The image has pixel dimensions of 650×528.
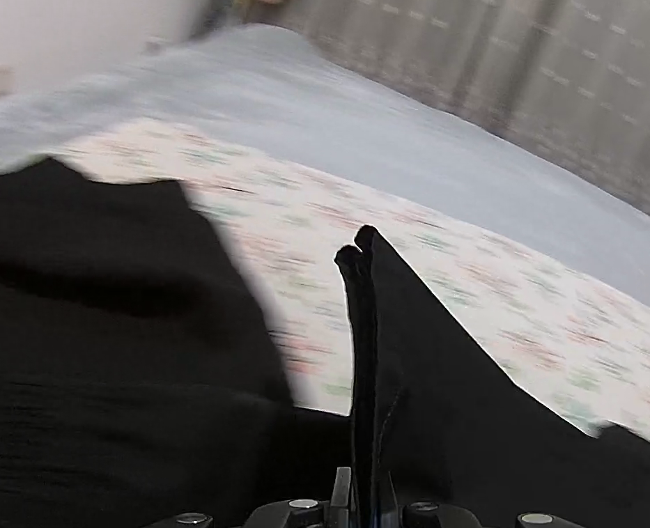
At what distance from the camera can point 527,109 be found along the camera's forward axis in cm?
197.8

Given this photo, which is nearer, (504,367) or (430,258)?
(504,367)

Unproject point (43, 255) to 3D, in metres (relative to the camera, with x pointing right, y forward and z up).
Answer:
(-0.149, 0.250, 0.011)

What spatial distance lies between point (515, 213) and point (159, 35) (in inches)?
62.59

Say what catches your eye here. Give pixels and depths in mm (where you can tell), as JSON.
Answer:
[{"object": "bed", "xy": [515, 176]}, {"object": "pants", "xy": [49, 338], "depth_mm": 224}, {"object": "flowered sheet", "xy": [620, 338], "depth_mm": 470}]

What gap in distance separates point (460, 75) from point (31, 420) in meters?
2.073

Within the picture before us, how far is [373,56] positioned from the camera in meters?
2.013

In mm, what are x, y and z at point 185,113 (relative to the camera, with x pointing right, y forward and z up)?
(-173, 621, 192)

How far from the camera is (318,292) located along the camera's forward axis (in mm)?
365

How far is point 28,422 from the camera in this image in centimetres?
18.2

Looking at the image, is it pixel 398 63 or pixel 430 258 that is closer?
pixel 430 258

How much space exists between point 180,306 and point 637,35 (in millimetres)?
2240

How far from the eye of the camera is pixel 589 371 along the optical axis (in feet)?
1.285

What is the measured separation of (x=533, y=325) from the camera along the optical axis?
0.425 meters

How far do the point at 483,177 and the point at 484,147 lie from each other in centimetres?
26.8

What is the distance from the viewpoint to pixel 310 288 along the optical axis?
0.367 metres

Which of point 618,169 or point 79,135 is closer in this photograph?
point 79,135

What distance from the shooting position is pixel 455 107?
200.8cm
